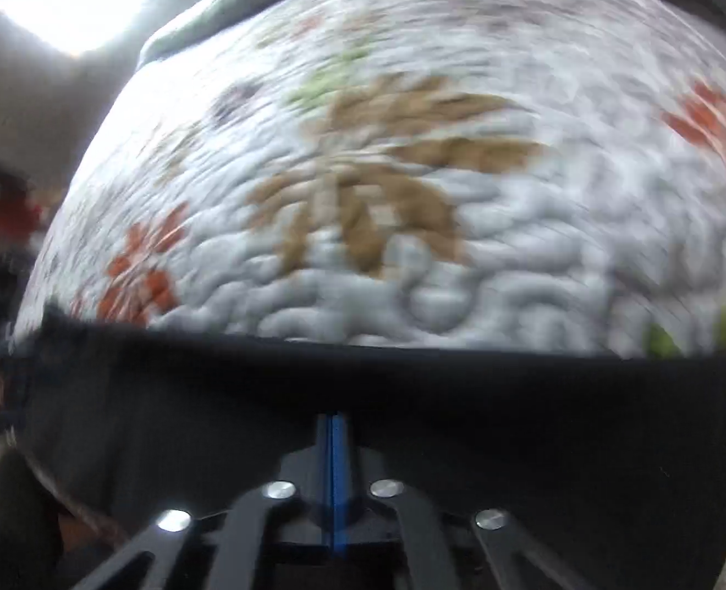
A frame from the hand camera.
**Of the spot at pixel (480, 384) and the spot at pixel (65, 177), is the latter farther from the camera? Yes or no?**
Yes

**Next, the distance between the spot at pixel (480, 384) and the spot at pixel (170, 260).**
21.1 centimeters

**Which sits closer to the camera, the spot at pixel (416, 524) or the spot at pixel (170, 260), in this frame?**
The spot at pixel (416, 524)

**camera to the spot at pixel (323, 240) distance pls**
15.0 centimeters

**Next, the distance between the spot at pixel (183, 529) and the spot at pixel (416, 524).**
5.3 centimeters

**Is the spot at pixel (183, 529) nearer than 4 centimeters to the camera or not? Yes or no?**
No

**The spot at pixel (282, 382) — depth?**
13.4 centimeters

